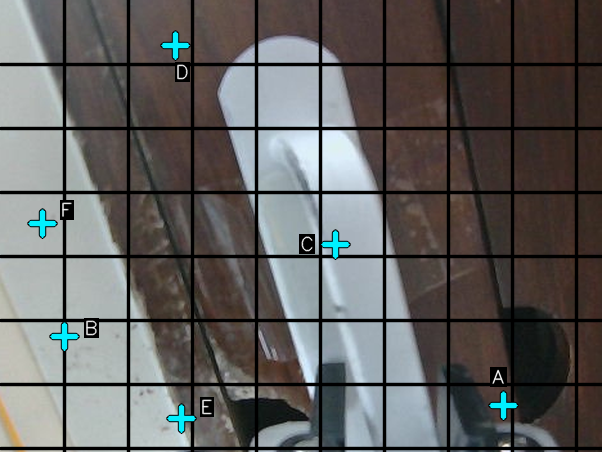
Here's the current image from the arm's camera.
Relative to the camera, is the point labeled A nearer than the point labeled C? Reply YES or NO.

NO

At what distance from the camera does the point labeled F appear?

16.0 centimetres

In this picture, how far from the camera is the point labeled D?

15.2 centimetres

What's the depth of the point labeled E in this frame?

17.1 centimetres

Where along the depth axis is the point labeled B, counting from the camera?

16.6 centimetres

